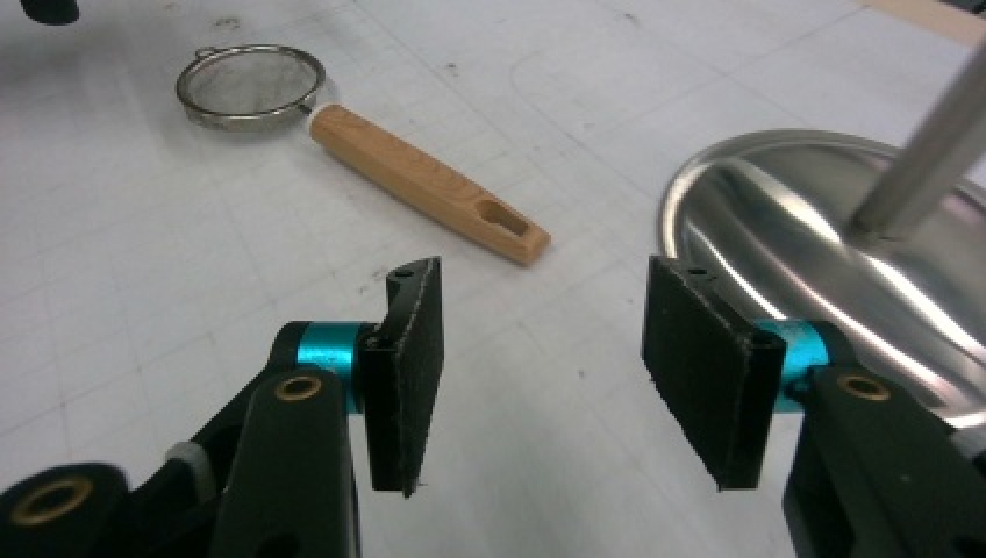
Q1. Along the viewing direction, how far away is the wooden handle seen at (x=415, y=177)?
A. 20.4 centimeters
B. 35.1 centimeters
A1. A

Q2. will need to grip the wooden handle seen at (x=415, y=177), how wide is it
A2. 2.0 centimeters

